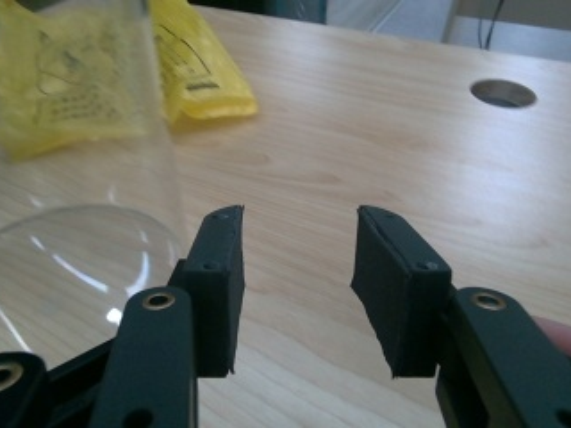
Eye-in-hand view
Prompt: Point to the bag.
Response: [113, 81]

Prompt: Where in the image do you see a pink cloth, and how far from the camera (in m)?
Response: I can't tell, because I don't see any pink cloth.

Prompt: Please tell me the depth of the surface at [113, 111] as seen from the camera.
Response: Approximately 0.310m.

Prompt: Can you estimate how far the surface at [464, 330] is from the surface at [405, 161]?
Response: That's roughly 0.209m.

